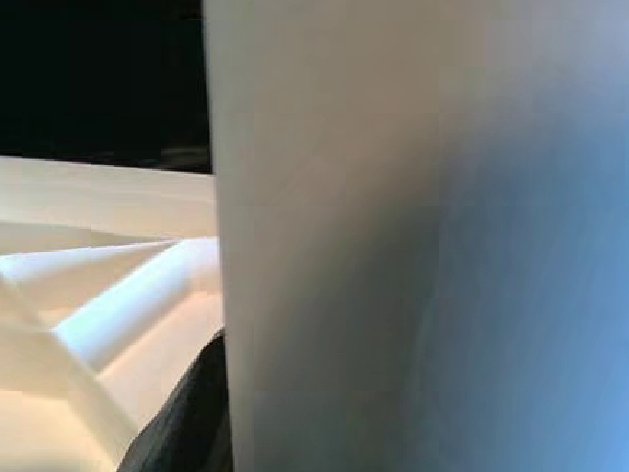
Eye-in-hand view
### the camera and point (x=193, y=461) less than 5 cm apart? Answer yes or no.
no

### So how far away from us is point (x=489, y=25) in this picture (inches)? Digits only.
1.7

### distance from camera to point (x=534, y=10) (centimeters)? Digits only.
4.2

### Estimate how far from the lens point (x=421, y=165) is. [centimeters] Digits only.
4.7

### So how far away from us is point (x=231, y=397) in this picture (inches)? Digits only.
2.3

